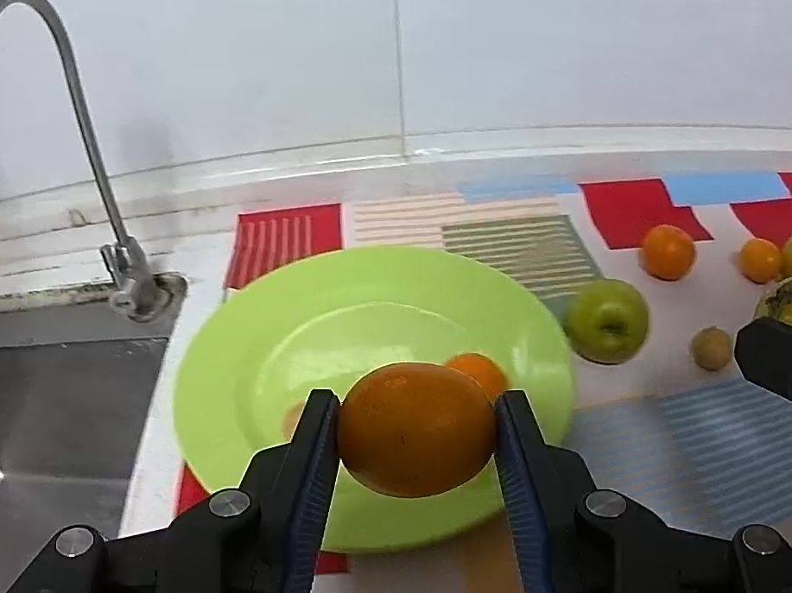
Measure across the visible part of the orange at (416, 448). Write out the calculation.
Real size ≈ 2.9 cm
Opposite edges: (416, 362), (416, 496)
Size in the image = 496 − 362 = 134 px
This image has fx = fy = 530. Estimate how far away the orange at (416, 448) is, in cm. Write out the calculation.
Depth = focal length × real size ÷ size in the image = 530 × 2.9 ÷ 134 = 11.5 cm
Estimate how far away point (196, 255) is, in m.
0.414
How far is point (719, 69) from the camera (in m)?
0.421
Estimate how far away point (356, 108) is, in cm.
41.3
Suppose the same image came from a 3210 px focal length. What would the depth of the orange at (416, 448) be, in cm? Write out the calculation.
Depth = focal length × real size ÷ size in the image = 3210 × 2.9 ÷ 134 = 69.5 cm
